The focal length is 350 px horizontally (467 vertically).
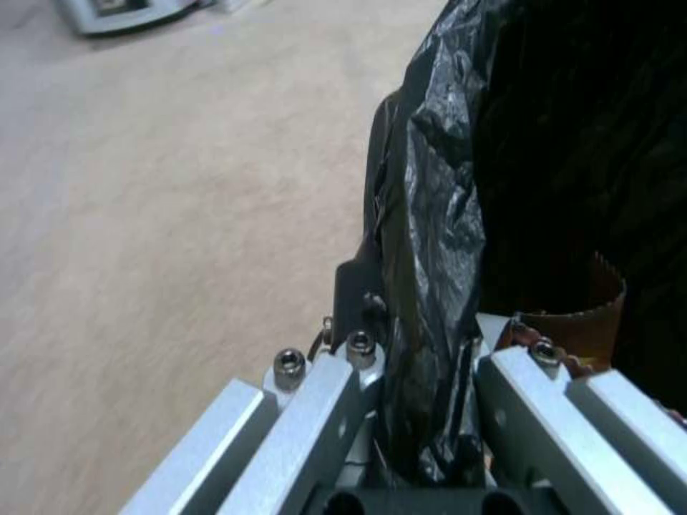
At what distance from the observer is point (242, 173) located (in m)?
0.726

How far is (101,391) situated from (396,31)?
37.45 inches

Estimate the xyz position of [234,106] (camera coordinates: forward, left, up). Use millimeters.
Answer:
(879, 267, 286)

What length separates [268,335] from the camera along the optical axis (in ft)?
1.688

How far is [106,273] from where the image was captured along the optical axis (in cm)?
62.0

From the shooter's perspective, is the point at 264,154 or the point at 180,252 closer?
the point at 180,252

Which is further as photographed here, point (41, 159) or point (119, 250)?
point (41, 159)

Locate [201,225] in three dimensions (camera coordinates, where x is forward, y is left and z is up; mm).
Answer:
(656, 260, 46)

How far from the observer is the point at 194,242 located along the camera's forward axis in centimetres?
63.5

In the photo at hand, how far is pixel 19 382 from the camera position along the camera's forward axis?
52.1 centimetres

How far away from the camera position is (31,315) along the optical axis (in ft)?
1.930

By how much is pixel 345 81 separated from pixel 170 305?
577 millimetres

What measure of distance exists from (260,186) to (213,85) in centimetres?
39.1

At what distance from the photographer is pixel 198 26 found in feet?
3.853

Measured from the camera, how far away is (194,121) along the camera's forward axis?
0.860 meters

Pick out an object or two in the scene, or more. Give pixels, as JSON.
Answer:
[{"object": "folded black bag", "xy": [429, 300]}]

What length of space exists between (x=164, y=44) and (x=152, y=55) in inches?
2.40

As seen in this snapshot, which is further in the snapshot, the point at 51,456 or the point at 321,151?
the point at 321,151
